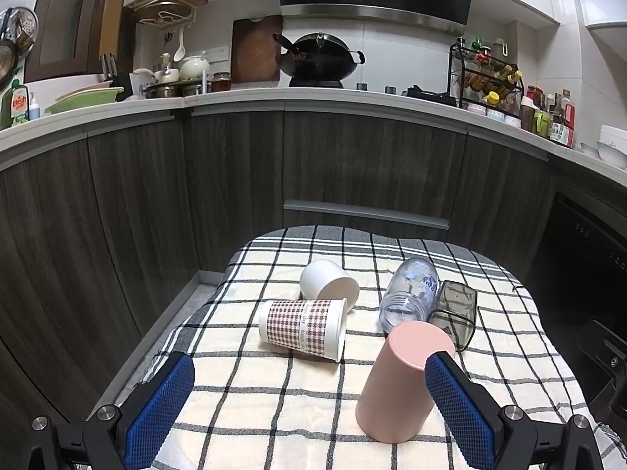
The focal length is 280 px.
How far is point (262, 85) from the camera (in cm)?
118.8
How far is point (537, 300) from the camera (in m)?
0.804
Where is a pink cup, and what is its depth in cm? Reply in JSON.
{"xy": [397, 382], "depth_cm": 19.6}
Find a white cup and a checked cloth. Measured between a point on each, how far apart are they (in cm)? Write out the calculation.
White cup: at (329, 280), depth ≈ 35.2 cm
Checked cloth: at (267, 421), depth ≈ 24.8 cm
Gap in the image plane ≈ 15.3 cm
Depth gap = 35.2 − 24.8 = 10.4 cm
Distance = √(gap in the image plane² + depth gap²) = √(15.3² + 10.4²) = 18.5 cm
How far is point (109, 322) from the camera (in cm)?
64.9
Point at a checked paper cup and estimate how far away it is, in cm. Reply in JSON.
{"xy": [303, 330], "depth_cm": 29.6}
